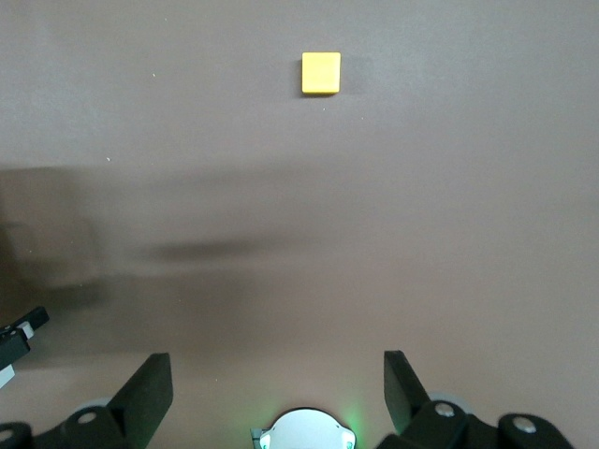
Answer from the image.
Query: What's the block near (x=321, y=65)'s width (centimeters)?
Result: 5 cm
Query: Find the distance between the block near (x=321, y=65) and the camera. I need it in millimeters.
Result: 482 mm
